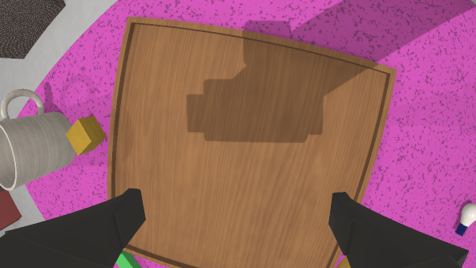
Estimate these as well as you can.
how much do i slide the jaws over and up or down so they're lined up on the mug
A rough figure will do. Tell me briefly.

0.25 m to the left and 0.00 m up, roughly.

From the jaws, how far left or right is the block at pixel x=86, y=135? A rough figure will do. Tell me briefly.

Just about 0.19 m to the left.

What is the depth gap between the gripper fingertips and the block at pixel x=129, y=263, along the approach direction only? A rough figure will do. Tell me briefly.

0.15 m forward.

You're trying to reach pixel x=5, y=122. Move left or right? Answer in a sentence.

That's left.

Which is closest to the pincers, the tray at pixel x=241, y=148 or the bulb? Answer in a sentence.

Closer one's the tray.

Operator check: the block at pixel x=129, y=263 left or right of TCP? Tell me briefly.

left

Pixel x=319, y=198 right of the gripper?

yep

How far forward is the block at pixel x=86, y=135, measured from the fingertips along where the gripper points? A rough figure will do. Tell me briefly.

0.14 m more.

